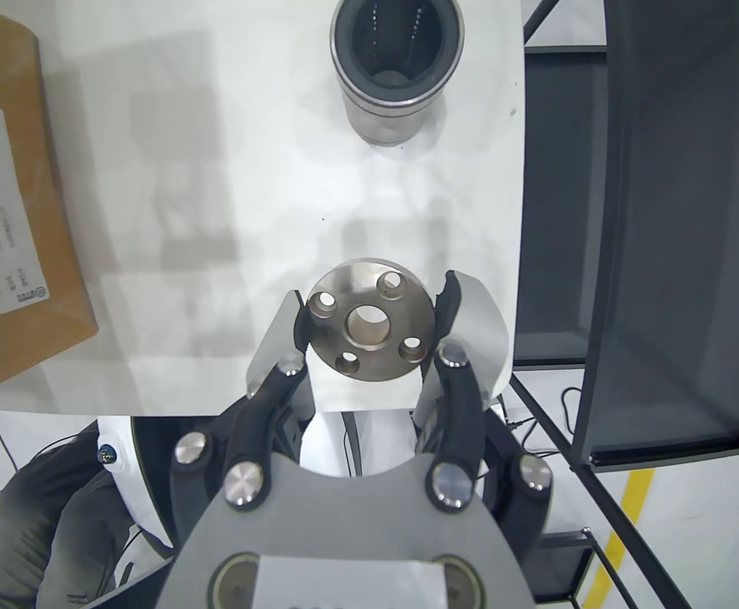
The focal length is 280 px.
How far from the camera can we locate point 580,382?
828mm

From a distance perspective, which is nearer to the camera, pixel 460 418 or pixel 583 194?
pixel 460 418

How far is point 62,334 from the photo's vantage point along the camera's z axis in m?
0.203

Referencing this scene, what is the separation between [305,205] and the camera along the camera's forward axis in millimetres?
188

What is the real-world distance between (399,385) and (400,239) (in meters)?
0.115

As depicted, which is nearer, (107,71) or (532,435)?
(107,71)

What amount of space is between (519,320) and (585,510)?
0.856 meters

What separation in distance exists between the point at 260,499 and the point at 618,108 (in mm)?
544

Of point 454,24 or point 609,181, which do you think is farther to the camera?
point 609,181

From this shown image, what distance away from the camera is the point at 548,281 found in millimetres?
730

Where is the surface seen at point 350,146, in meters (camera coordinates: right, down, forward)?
(-0.005, -0.096, 0.174)

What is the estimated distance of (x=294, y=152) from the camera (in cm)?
17.8

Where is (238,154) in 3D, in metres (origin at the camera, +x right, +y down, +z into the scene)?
(-0.080, -0.095, 0.181)

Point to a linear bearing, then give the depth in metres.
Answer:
[383,123], 0.131 metres

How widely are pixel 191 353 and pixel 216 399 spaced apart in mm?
48

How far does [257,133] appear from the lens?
0.578 ft

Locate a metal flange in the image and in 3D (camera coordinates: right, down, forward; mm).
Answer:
(370, 351), at (5, 23, 115)

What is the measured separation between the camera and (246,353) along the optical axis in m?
0.226

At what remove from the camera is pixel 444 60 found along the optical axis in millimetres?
101
